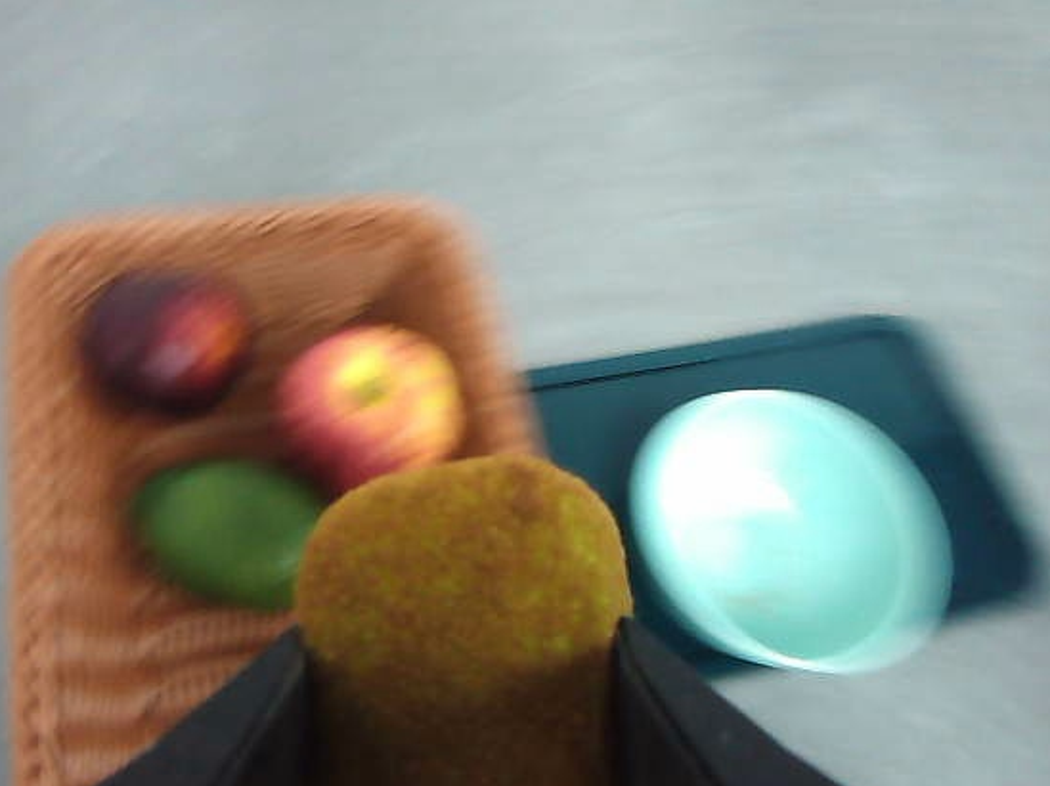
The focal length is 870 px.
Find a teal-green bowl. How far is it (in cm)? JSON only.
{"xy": [792, 534], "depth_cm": 41.8}
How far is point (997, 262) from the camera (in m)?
0.522
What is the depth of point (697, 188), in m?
0.513
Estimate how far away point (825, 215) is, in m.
0.519
